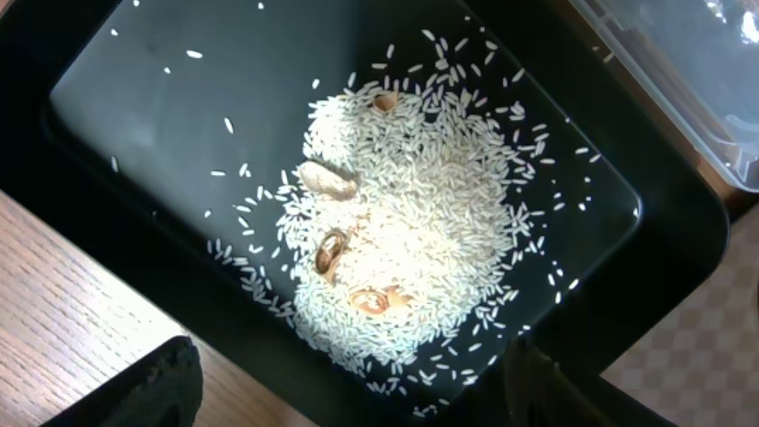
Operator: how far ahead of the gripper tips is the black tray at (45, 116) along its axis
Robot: 0.123 m in the pointing direction.
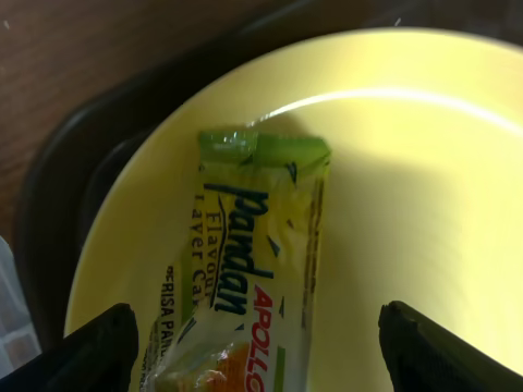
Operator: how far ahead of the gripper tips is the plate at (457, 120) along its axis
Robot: 0.038 m in the pointing direction.
